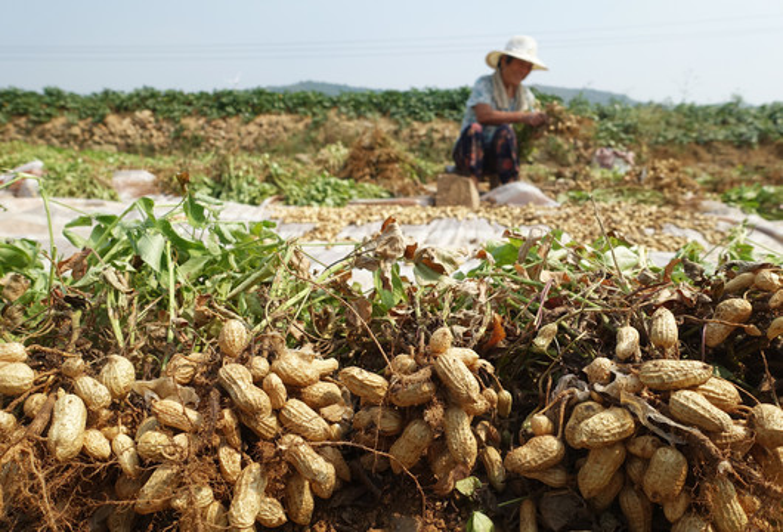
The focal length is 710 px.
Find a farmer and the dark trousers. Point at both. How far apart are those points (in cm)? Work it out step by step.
Farmer: pixel (498, 114), depth ≈ 472.6 cm
Dark trousers: pixel (488, 154), depth ≈ 496.6 cm
Difference in the image plane ≈ 23.1 cm
Depth difference = 496.6 − 472.6 = 24.0 cm
Total distance = √(difference in the image plane² + depth difference²) = √(23.1² + 24.0²) = 33.3 cm
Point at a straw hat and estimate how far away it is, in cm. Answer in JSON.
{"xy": [519, 52], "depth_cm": 462.5}
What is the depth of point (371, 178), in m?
5.495
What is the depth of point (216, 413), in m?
1.785
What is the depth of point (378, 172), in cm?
549.5
